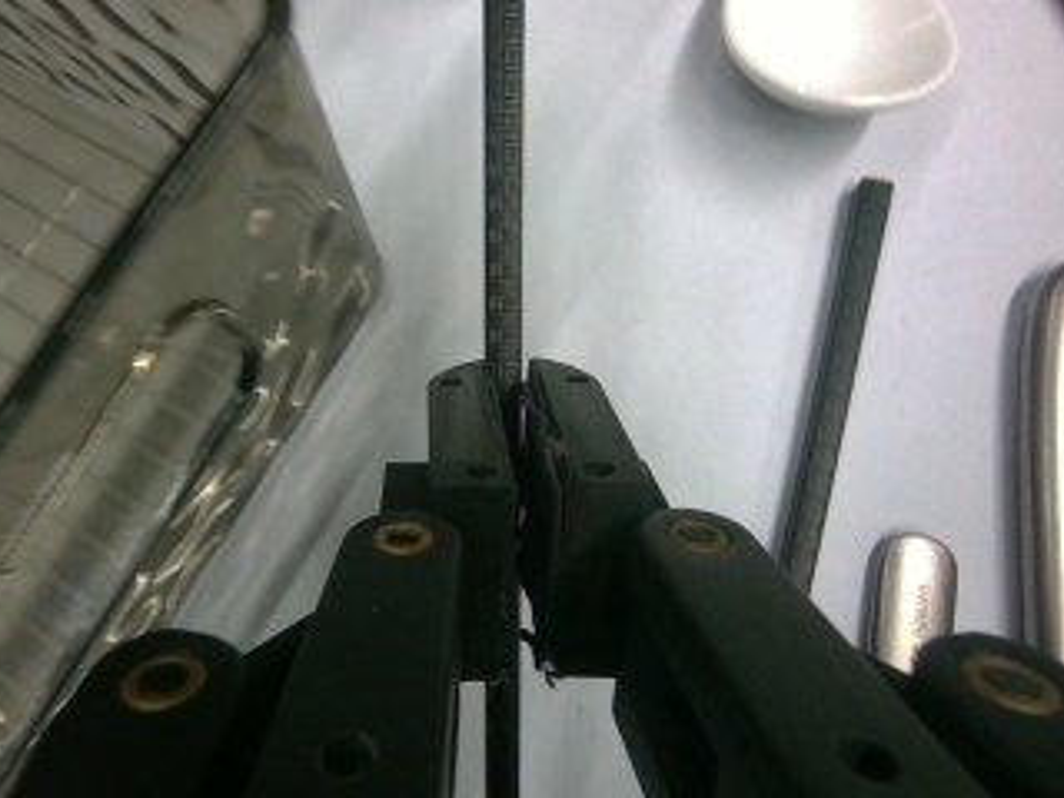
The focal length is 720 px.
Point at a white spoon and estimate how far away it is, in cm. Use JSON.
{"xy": [842, 58], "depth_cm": 15.3}
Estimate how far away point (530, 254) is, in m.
0.151
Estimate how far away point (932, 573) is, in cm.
12.8
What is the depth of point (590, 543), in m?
0.078
